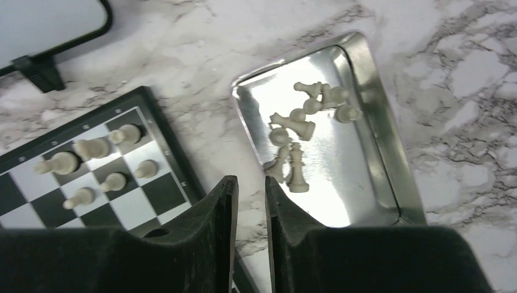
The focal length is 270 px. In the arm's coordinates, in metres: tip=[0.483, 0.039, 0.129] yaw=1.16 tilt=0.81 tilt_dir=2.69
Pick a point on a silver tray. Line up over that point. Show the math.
Silver tray: pixel (378, 122)
Where the gripper would land: (250, 159)
Error right in the image ≈ 0.124 m
Error up in the image ≈ 0.034 m
Image right, in the arm's axes = (cos(yaw), sin(yaw)) = (cos(1.16), sin(1.16)) = (0.399, 0.917)
Image up, in the arm's axes = (-sin(yaw), cos(yaw)) = (-0.917, 0.399)
Move = error right · image right + error up · image up = 0.124 · (0.399, 0.917) + 0.034 · (-0.917, 0.399) = (0.018, 0.127) m
Goal = tip + move = (0.483, 0.039) + (0.018, 0.127) = (0.501, 0.166) m
Distance to move = √(0.018² + 0.127²) = 0.128 m
Lined up before the move (within 0.02 m)? 0.128 ≥ 0.02, so no
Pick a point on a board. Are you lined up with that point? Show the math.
Board: pixel (37, 201)
Where the gripper would land: (250, 159)
Error right in the image ≈ -0.192 m
Error up in the image ≈ -0.032 m
Image right, in the arm's axes = (cos(yaw), sin(yaw)) = (cos(1.16), sin(1.16)) = (0.399, 0.917)
Image up, in the arm's axes = (-sin(yaw), cos(yaw)) = (-0.917, 0.399)
Move = error right · image right + error up · image up = -0.192 · (0.399, 0.917) + (-0.032) · (-0.917, 0.399) = (-0.047, -0.189) m
Goal = tip + move = (0.483, 0.039) + (-0.047, -0.189) = (0.436, -0.150) m
Distance to move = √((-0.047)² + (-0.189)²) = 0.195 m
Lined up (within 0.02 m)? 0.195 ≥ 0.02, so no
